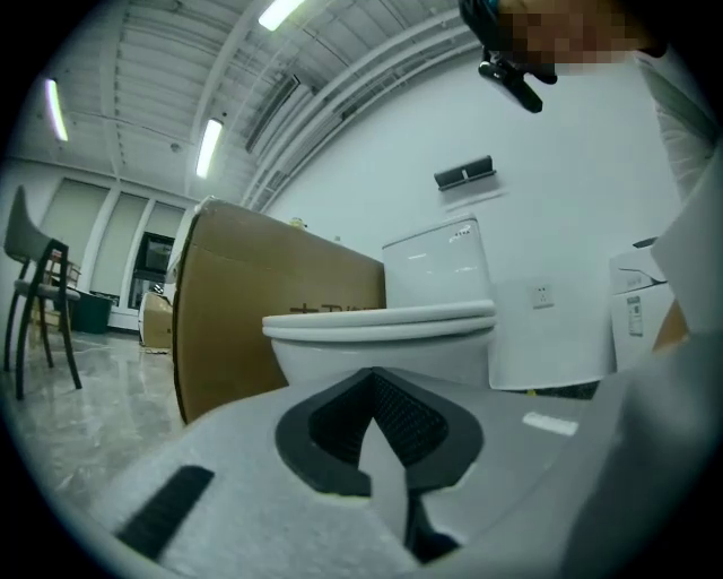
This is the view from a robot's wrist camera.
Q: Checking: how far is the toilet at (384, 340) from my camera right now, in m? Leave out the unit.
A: 0.121
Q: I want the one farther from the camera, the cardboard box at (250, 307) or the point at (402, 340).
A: cardboard box at (250, 307)
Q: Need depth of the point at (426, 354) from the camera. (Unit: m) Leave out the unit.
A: 0.122
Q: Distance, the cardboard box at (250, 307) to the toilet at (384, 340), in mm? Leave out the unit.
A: 310
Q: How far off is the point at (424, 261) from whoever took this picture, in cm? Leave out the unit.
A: 55.7
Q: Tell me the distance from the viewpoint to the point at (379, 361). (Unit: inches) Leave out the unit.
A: 4.8
